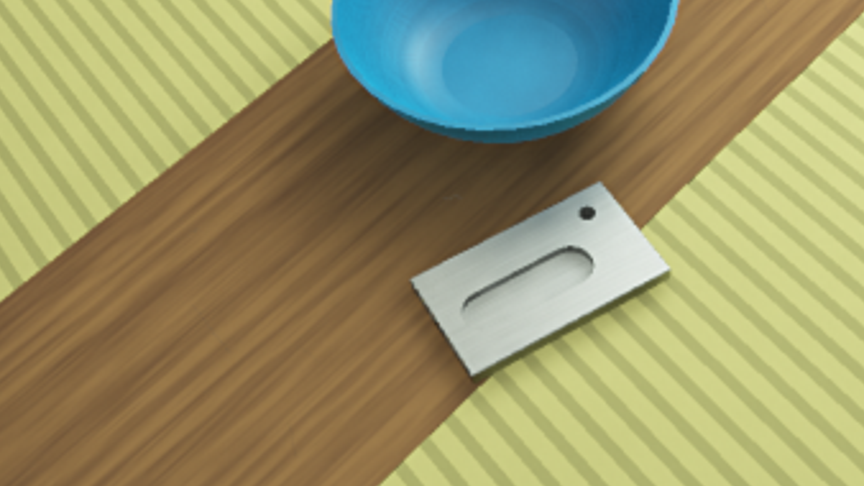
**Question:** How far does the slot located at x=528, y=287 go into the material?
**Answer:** 5 mm

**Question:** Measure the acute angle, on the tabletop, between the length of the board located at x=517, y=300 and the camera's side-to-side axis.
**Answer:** 28 deg

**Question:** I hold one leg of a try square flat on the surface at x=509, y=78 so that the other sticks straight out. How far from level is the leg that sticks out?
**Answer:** 90 deg

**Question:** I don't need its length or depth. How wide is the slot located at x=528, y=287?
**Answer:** 21 mm

